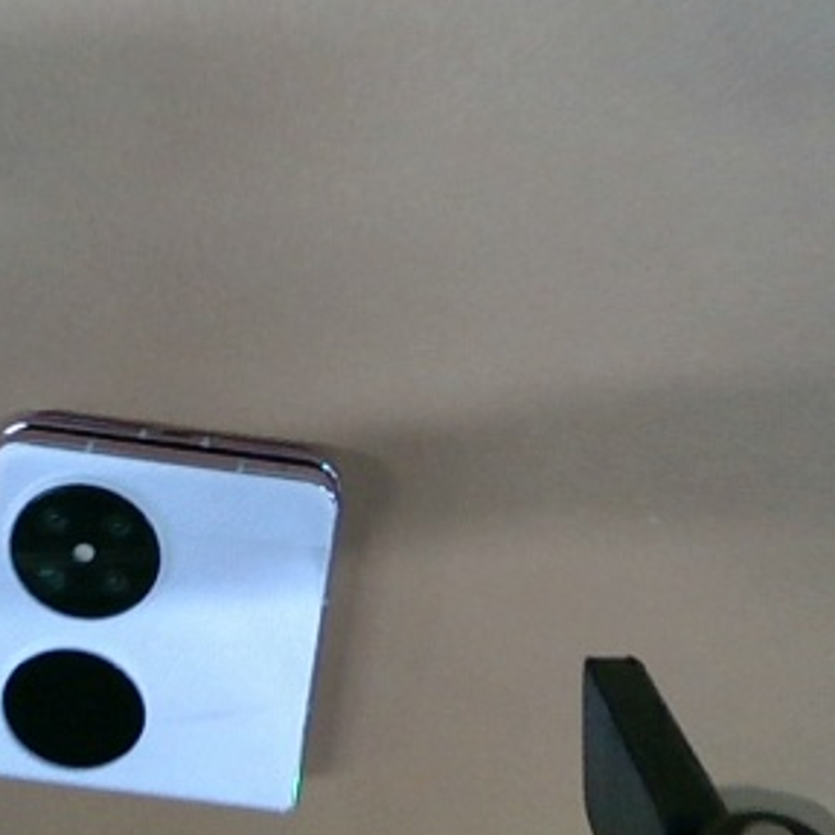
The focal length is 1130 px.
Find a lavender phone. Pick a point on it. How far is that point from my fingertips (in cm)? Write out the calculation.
Where the fingertips would meet: pixel (253, 682), depth ≈ 16.4 cm
Lavender phone: pixel (158, 609), depth ≈ 23.7 cm
Forward = object depth - fingertip depth = 23.7 - 16.4 = 7.3 cm
Right of the fingertips ≈ -2.5 cm
Down from the fingertips ≈ 1.1 cm
Straight-line distance = sqrt(forward^2 + right^2 + down^2) = sqrt(7.3^2 + (-2.5)^2 + 1.1^2) = 7.8 cm
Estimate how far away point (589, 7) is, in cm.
21.7
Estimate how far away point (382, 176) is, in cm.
22.8
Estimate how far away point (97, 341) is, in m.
0.239
